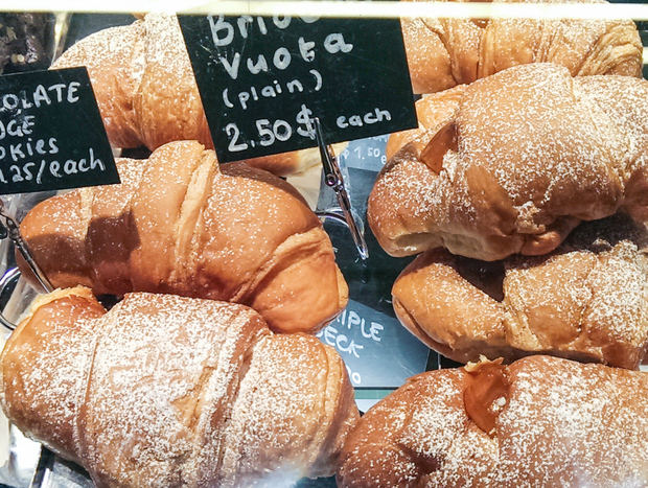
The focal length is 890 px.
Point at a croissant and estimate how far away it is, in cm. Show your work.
Position in the image: (192, 238)
Opposite edges: (29, 213), (333, 260)
Size in the image = √((333 − 29)² + (260 − 213)²) = 308 px
Real size ≈ 13.2 cm
Distance from the camera = focal length × real size / size in the image = 890 × 13.2 / 308 = 38.1 cm
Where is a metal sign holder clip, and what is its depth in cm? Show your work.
Position in the image: (339, 190)
Opposite edges: (313, 118), (363, 259)
Size in the image = √((363 − 313)² + (259 − 118)²) = 150 px
Real size ≈ 6.7 cm
Distance from the camera = focal length × real size / size in the image = 890 × 6.7 / 150 = 39.8 cm
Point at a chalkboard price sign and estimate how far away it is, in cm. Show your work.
Position in the image: (298, 80)
Opposite edges: (195, 76), (409, 83)
Size in the image = √((409 − 195)² + (83 − 76)²) = 214 px
Real size ≈ 8.8 cm
Distance from the camera = focal length × real size / size in the image = 890 × 8.8 / 214 = 36.6 cm
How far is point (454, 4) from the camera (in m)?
0.468
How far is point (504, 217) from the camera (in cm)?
35.9
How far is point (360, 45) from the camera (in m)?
0.362
